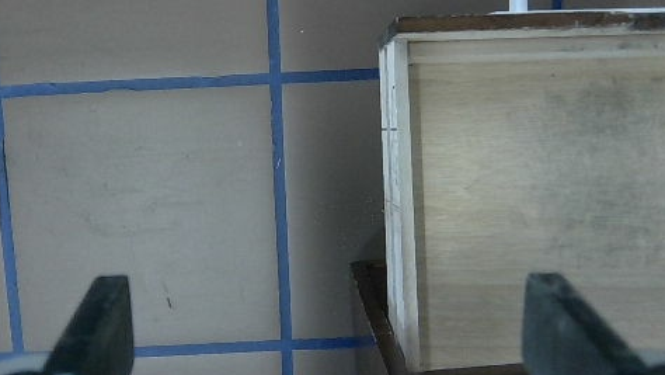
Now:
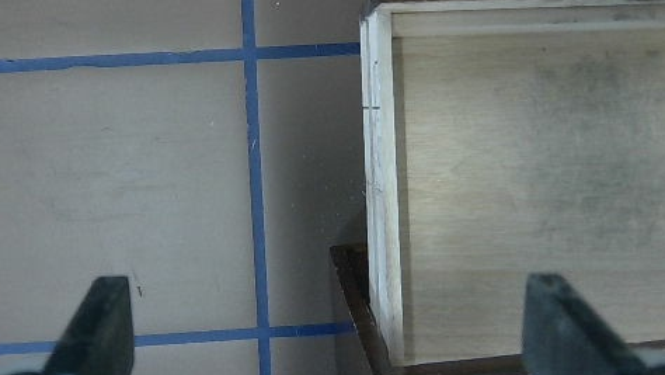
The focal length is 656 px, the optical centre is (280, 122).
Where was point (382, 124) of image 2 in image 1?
[399, 144]
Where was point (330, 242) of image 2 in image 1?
[351, 258]
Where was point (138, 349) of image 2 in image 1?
[166, 357]
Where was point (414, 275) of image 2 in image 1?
[430, 288]
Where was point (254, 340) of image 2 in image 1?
[277, 352]
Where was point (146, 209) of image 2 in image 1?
[176, 225]
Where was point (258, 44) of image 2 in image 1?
[284, 69]
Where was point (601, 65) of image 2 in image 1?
[608, 90]
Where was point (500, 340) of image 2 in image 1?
[513, 352]
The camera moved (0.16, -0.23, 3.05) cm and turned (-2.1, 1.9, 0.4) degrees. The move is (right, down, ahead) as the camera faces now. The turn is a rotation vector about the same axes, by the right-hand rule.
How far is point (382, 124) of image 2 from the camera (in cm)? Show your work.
In image 1: (399, 144)
Lens distortion: small
Corrected for the turn = (399, 144) rotated by (2.1, -1.9, -0.4) degrees = (377, 119)
Parallax in x = 377 - 382 = -5 px, too small to triangulate
Depth ~ 38.2 cm
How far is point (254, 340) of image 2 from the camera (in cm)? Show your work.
In image 1: (277, 352)
Lens distortion: small
Corrected for the turn = (277, 352) rotated by (2.1, -1.9, -0.4) degrees = (257, 326)
Parallax in y = 326 - 340 = -14 px
Pixels from centre = 326 - 122 = 204 px
Depth = (focal length * move down - pixels from centre * move ahead) / parallax = (656 * (-0.23) - 204 * 3.05) / (-14) = (-150.88 - 622.2) / (-14) = -773.08 / (-14) = 55.2 cm
